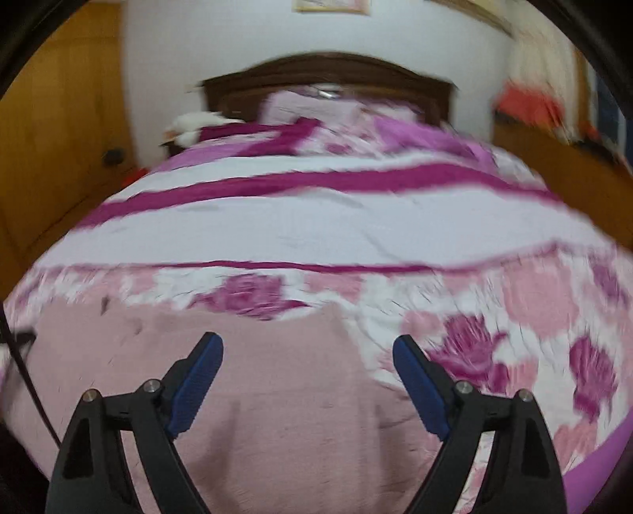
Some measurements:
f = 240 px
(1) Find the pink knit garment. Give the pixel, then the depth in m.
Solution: (x=253, y=395), 0.15 m
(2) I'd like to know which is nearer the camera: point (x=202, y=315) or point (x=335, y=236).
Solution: Point (x=202, y=315).
